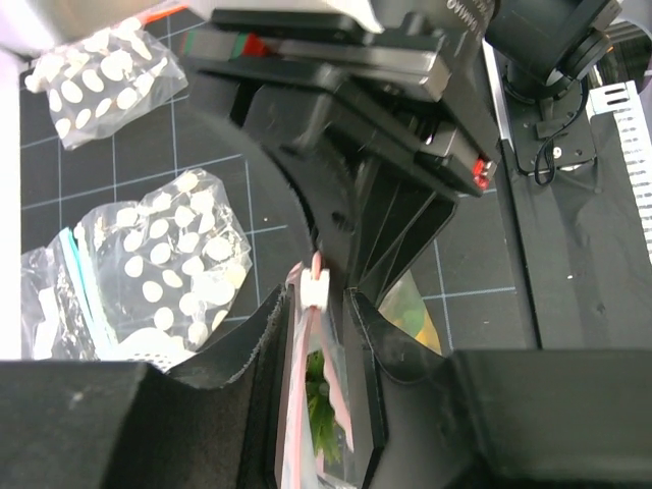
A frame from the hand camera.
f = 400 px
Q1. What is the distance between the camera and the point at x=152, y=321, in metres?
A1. Approximately 0.524 meters.

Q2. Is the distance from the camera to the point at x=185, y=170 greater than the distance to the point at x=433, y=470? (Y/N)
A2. Y.

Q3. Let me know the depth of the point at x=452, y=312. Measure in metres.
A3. Approximately 0.421 meters.

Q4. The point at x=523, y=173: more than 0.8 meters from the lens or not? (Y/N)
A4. N.

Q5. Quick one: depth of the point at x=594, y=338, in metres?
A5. Approximately 0.376 meters.

